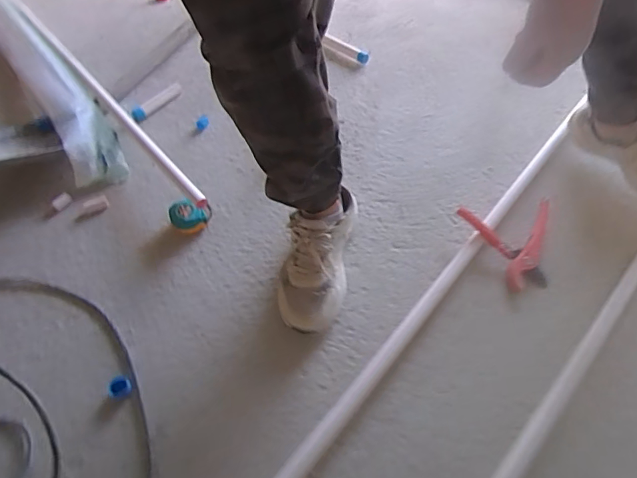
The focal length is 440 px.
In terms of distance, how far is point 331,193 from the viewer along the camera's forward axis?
696mm

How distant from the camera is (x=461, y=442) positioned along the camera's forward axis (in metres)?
0.636

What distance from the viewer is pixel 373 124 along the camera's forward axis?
1.044m

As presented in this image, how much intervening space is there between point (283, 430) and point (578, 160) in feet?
2.726

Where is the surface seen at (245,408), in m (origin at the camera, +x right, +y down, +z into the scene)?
(-0.110, 0.257, 0.669)

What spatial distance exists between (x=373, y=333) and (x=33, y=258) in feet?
2.108

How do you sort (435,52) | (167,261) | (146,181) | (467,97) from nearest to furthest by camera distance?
1. (167,261)
2. (146,181)
3. (467,97)
4. (435,52)

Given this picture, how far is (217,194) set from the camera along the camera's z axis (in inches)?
35.92

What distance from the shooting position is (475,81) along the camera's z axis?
3.662ft

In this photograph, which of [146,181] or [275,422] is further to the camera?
[146,181]

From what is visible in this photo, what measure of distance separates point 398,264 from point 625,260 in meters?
0.407

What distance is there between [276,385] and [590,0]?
0.637 meters

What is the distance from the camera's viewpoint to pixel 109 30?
4.318 ft

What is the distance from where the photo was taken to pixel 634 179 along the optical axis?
826 millimetres

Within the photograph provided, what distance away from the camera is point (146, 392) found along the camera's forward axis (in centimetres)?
68.6

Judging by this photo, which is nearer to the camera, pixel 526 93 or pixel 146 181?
pixel 146 181

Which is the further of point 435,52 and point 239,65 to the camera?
point 435,52

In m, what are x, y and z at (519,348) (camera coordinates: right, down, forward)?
(0.332, 0.181, 0.711)

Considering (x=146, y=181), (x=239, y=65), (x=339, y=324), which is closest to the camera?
(x=239, y=65)

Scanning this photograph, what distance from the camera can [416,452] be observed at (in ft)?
2.057

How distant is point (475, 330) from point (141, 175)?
736mm

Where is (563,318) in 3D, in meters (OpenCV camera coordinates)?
(0.419, 0.135, 0.730)

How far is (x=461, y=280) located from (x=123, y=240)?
63.7 centimetres
